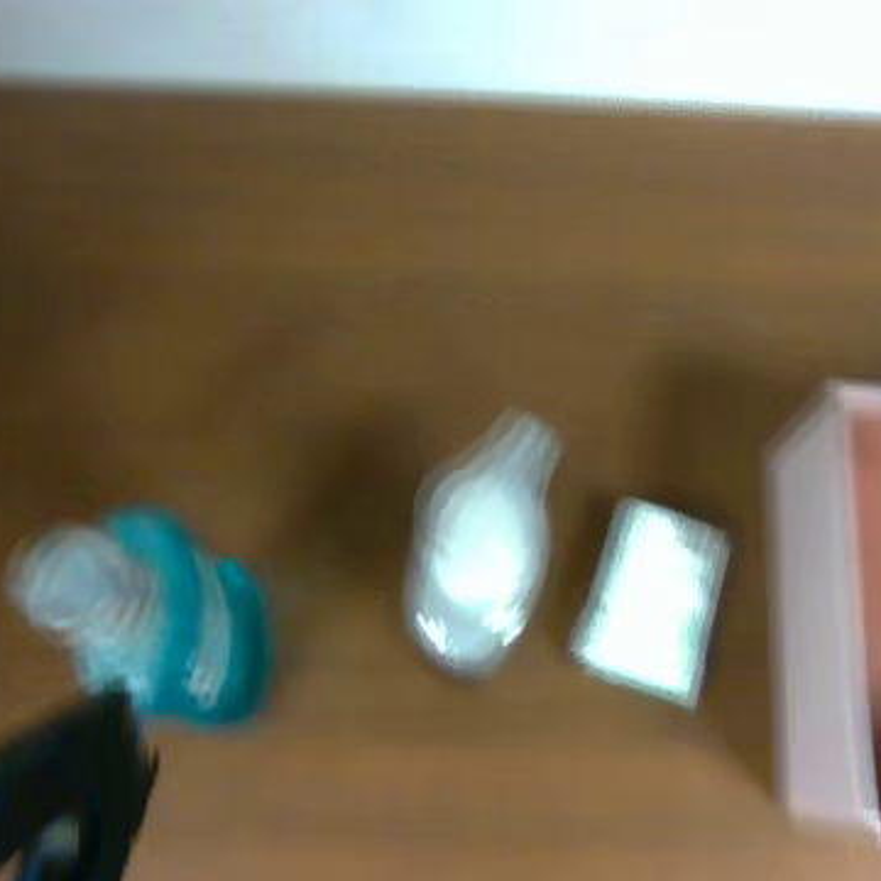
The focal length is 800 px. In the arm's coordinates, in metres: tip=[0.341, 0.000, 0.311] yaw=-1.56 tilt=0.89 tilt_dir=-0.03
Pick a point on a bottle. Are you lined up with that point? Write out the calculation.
Bottle: pixel (148, 603)
Spot straight below the gripper: (499, 787)
Offset right in the image ~ -0.129 m
Offset up in the image ~ 0.057 m
Image right, in the arm's axes = (cos(yaw), sin(yaw)) = (cos(-1.56), sin(-1.56)) = (0.011, -1.000)
Image up, in the arm's axes = (-sin(yaw), cos(yaw)) = (1.000, 0.011)
Move = offset right * image right + offset up * image up = -0.129 * (0.011, -1.000) + 0.057 * (1.000, 0.011) = (0.056, 0.130) m
Goal = tip + move = (0.341, 0.000) + (0.056, 0.130) = (0.397, 0.130) m
Distance to move = sqrt(0.056**2 + 0.130**2) = 0.142 m
Lined up (within 0.02 m)? 0.142 >= 0.02, so no
